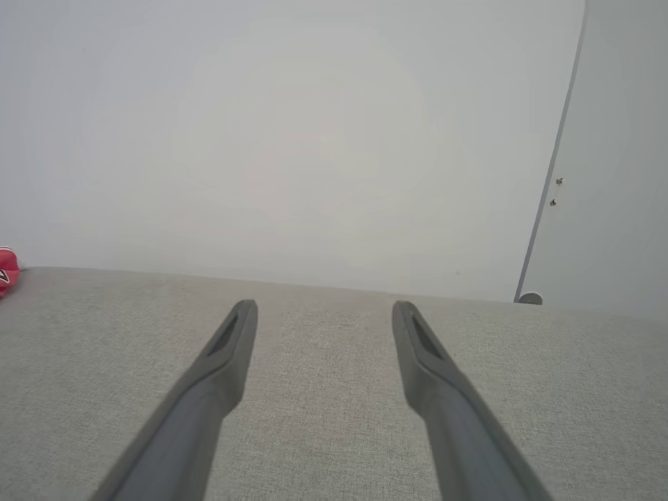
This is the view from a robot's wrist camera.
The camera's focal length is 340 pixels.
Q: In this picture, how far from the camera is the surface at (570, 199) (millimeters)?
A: It's roughly 604 mm from the lens.
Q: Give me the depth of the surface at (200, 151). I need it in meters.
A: The surface at (200, 151) sits about 0.617 m away.
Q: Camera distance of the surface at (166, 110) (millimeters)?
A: Its depth is about 599 mm.
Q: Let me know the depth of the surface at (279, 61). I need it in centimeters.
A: 54.8 cm, roughly.
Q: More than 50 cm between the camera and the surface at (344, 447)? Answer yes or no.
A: no
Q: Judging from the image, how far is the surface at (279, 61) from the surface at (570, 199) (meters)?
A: Somewhere around 0.537 m.
